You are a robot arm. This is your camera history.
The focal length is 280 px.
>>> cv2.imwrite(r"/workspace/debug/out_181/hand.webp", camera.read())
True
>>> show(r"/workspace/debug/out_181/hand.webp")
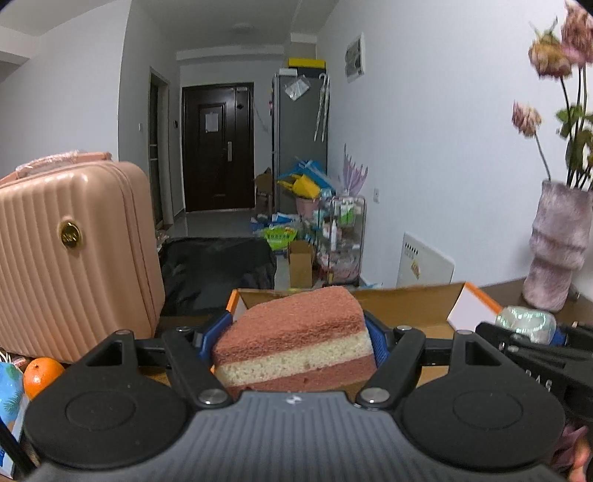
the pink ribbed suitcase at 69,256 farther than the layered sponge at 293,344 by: 9.1 centimeters
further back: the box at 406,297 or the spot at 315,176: The spot at 315,176
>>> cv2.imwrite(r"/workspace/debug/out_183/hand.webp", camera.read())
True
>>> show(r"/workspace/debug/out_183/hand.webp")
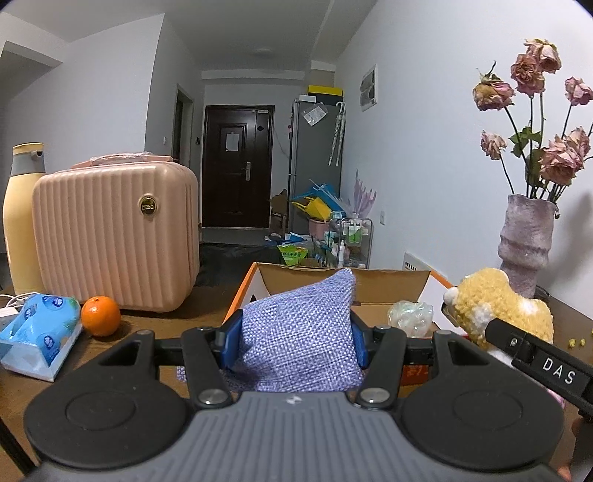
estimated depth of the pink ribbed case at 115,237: 35.0 centimeters
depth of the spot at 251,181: 459.1 centimeters
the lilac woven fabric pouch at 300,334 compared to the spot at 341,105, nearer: The lilac woven fabric pouch at 300,334
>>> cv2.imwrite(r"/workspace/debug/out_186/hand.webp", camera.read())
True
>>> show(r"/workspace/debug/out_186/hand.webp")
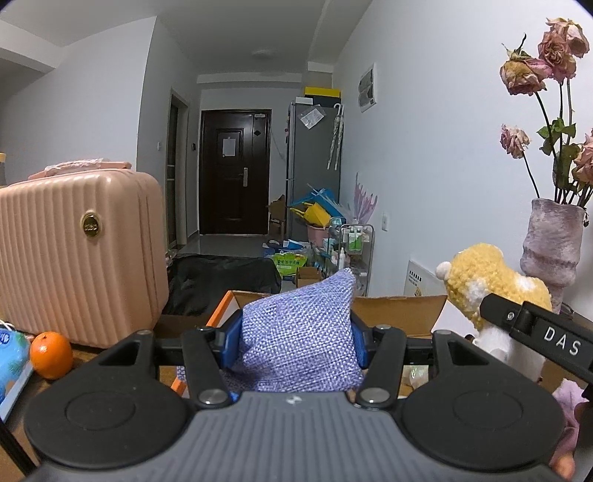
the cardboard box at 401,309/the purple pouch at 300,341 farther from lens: The cardboard box
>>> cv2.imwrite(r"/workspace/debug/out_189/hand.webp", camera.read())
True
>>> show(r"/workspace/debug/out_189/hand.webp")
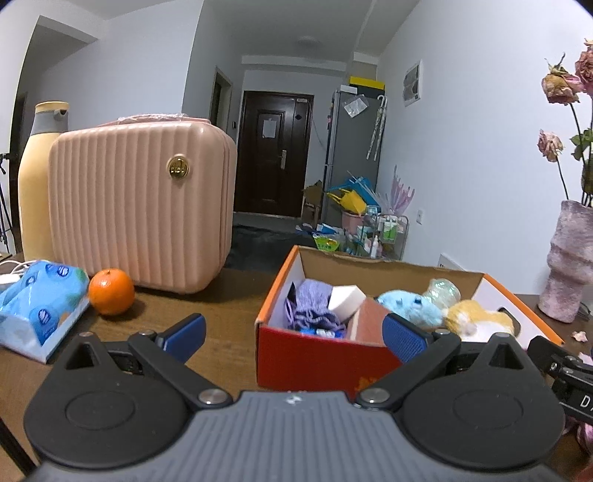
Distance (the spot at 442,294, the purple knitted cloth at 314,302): 18.3 centimeters
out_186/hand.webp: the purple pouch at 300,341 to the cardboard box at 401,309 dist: 30.9 centimeters
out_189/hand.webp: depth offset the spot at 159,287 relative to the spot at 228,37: -249.2 centimeters
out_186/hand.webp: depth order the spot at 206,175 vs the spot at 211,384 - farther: The spot at 206,175
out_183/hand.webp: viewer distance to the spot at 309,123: 276.7 centimeters
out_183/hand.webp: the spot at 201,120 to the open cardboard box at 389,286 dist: 458.0 centimeters
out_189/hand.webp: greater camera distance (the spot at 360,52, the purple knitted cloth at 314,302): The spot at 360,52
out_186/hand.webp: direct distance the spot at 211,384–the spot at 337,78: 348.9 centimeters
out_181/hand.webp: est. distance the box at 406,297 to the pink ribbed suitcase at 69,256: 40.1 centimeters
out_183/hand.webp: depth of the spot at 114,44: 183.1 centimeters
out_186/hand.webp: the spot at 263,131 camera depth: 431.1 centimeters
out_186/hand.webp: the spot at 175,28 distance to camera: 213.9 centimeters
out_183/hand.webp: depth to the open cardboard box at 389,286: 48.2 centimeters
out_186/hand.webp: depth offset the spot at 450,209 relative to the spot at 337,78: -179.2 centimeters
